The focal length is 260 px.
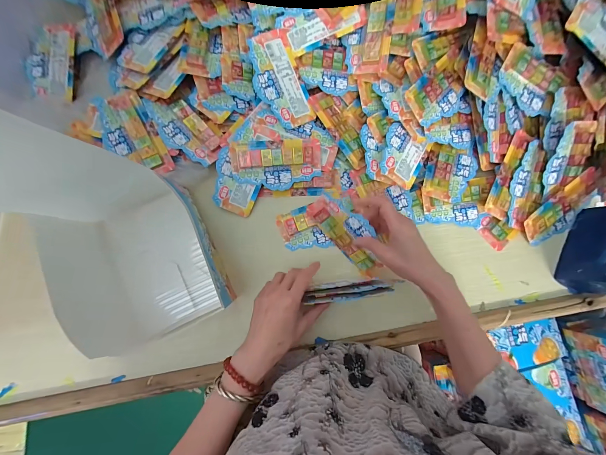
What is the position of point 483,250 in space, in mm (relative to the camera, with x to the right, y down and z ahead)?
(308, 39, 443)

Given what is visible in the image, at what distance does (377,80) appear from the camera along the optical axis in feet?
1.40

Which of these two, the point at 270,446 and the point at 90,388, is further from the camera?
the point at 90,388

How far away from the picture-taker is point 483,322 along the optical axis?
1.343 ft

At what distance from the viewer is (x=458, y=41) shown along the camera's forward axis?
0.43 m

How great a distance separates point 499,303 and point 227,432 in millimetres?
445

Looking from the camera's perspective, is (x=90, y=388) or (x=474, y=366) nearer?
(x=474, y=366)

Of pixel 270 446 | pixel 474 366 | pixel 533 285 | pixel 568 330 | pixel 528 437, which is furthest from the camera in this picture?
pixel 568 330

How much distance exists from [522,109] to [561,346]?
48.5 centimetres

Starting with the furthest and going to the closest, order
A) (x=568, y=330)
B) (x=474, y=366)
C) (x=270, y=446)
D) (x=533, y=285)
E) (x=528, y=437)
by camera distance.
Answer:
(x=568, y=330) → (x=533, y=285) → (x=474, y=366) → (x=528, y=437) → (x=270, y=446)

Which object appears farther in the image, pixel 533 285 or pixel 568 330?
pixel 568 330

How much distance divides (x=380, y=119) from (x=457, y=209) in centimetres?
20.3

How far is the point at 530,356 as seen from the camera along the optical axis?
0.52 meters

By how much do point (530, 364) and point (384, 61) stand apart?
2.071ft

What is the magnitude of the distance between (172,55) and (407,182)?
43.0cm

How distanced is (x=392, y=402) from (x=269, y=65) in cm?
49.9

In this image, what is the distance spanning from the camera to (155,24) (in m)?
0.42

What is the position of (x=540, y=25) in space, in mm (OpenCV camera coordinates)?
(361, -307, 394)

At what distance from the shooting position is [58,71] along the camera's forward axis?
1.395 ft

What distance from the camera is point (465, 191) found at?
43.9 cm

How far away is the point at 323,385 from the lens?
0.28m

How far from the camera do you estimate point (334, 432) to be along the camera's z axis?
8.91 inches

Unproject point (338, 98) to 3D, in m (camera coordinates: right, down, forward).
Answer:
(0.061, -0.223, 0.451)
